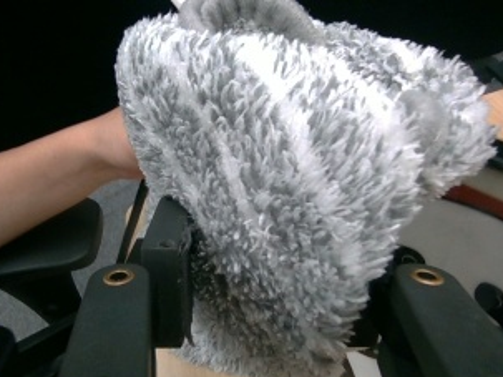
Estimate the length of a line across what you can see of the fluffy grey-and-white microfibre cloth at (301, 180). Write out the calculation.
Real size ≈ 6.5 cm
Edges: (186, 208), (493, 136)
Size in pixels = √((493 − 186)² + (208 − 136)²) = 315 px
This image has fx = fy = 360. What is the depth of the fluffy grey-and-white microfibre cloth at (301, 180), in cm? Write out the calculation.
Depth = focal length × real size / size in pixels = 360 × 6.5 / 315 = 7.4 cm
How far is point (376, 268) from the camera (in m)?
0.073
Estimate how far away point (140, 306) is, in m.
0.062
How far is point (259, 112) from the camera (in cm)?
7.3
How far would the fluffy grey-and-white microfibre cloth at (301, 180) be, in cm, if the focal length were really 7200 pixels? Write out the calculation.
Depth = focal length × real size / size in pixels = 7200 × 6.5 / 315 = 148.6 cm
